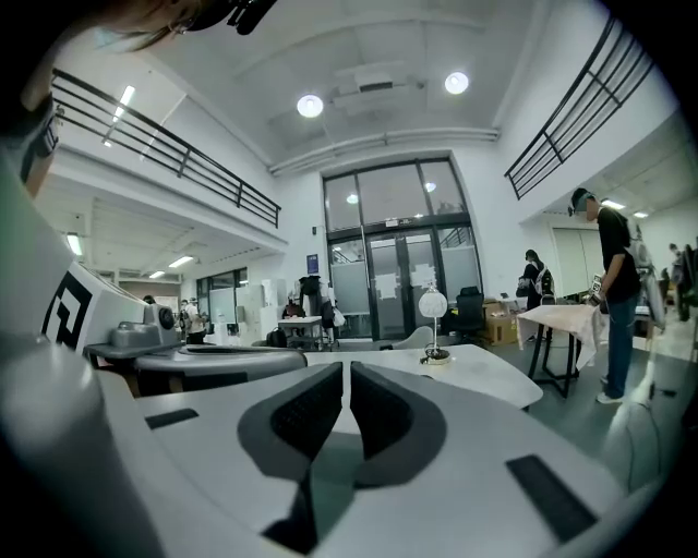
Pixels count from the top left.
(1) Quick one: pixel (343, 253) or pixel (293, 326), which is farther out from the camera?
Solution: Pixel (343, 253).
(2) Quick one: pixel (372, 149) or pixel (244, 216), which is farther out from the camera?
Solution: Pixel (372, 149).
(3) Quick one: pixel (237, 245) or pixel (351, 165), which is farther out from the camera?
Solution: Pixel (351, 165).
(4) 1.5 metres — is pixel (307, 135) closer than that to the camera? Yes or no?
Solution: No.
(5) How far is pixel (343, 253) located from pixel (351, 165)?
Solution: ~2.31 metres.
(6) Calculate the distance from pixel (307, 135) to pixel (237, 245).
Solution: ~3.15 metres.
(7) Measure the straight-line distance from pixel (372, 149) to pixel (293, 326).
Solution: ~4.40 metres.
